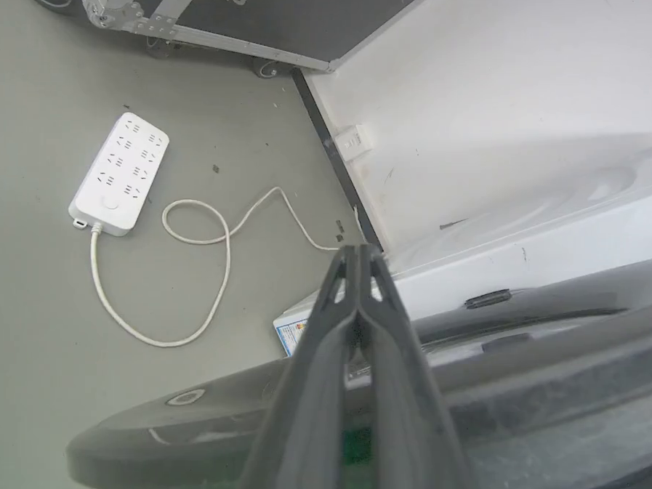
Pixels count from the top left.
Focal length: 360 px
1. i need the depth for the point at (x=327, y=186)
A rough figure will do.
Roughly 118 centimeters
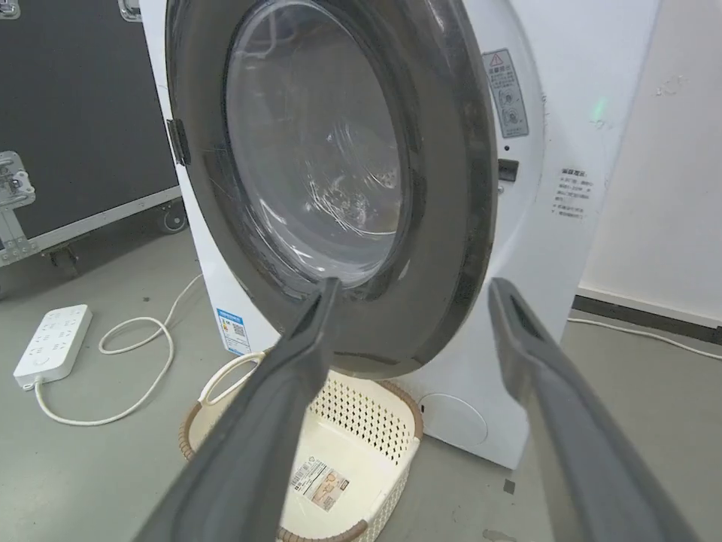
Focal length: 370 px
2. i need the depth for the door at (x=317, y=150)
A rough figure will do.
Roughly 49 centimeters
